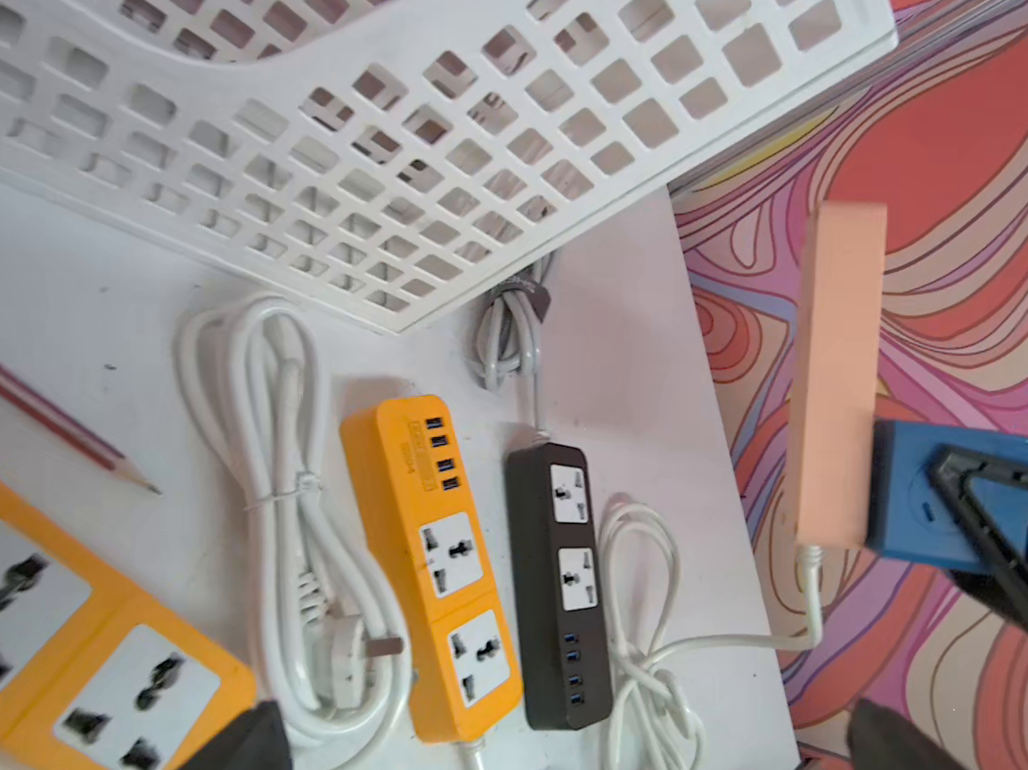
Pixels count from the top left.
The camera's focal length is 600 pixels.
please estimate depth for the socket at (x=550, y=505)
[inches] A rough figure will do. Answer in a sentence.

The camera sees the socket at (x=550, y=505) at a depth of 15 inches.

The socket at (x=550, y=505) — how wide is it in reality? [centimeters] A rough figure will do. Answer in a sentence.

The true width of the socket at (x=550, y=505) is 5 centimeters.

